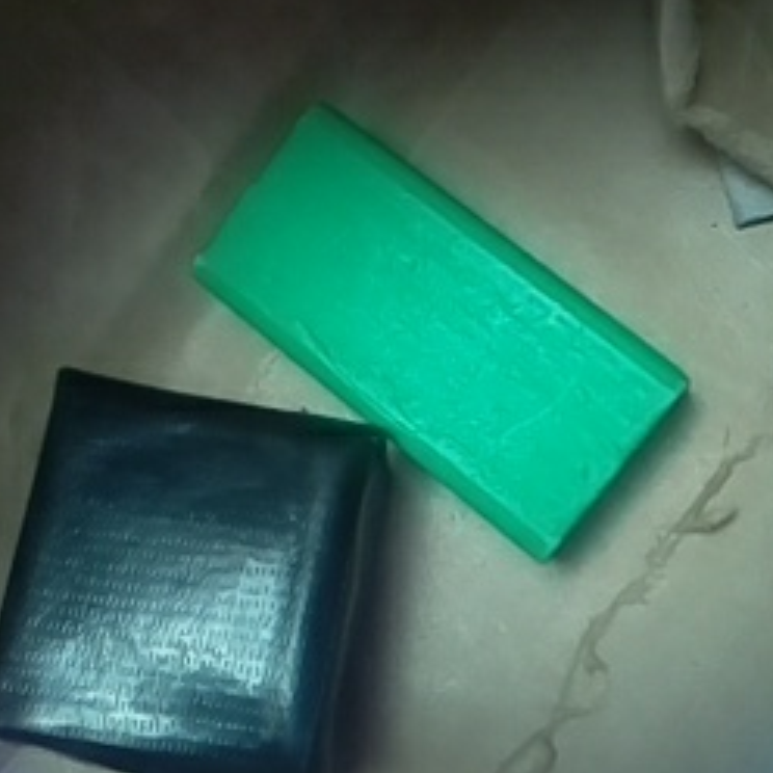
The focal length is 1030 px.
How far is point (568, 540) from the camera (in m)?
0.136
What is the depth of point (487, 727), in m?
0.135
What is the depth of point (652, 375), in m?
0.123
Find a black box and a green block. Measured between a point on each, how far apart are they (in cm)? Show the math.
Black box: pixel (188, 584), depth ≈ 12.2 cm
Green block: pixel (447, 325), depth ≈ 12.9 cm
Difference in the image plane ≈ 4.4 cm
Depth difference = 12.9 − 12.2 = 0.7 cm
Distance = √(difference in the image plane² + depth difference²) = √(4.4² + 0.7²) = 4.5 cm
